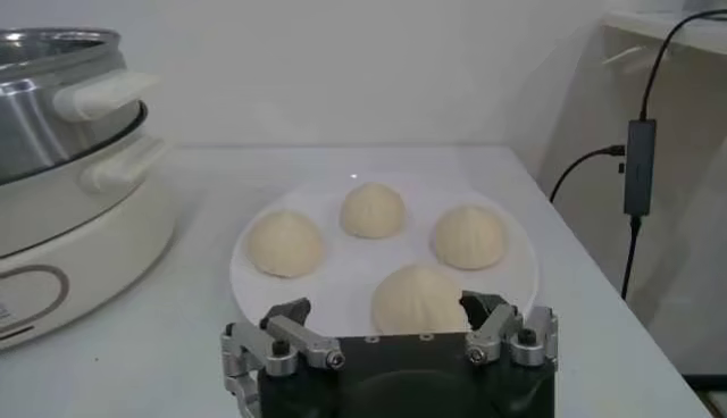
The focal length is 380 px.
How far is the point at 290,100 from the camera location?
0.640 metres

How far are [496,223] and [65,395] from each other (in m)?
0.421

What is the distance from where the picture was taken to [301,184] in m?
0.567

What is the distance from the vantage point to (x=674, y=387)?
284mm

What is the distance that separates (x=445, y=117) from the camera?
0.655 metres

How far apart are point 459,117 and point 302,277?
42.3cm

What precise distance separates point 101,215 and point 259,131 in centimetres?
37.1

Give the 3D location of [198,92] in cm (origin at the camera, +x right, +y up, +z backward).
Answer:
(-28.6, 21.0, -63.3)

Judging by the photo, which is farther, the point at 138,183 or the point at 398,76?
the point at 398,76

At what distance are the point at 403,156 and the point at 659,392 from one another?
468mm

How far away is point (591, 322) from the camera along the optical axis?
0.338 m

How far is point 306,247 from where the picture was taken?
418 mm

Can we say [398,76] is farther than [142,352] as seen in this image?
Yes

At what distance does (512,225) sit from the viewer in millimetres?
438

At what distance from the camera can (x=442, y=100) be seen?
0.636 m

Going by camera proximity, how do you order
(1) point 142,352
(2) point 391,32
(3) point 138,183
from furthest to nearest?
(2) point 391,32 > (3) point 138,183 > (1) point 142,352

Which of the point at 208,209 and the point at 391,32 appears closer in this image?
the point at 208,209

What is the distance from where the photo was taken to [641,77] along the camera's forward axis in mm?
541

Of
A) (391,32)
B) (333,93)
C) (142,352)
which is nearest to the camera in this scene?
(142,352)

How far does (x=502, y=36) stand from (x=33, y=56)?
613 mm

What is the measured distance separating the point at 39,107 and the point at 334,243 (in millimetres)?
285

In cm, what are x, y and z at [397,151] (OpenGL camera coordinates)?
(5.4, 11.4, -66.7)

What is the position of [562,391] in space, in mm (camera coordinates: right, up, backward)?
(150, -133, -282)
